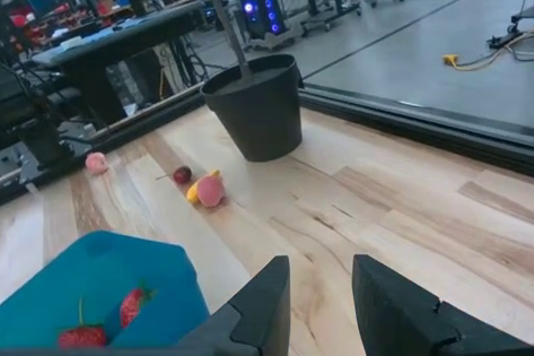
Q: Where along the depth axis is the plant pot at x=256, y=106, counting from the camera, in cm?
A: 40.9
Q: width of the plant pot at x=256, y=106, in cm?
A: 9.4
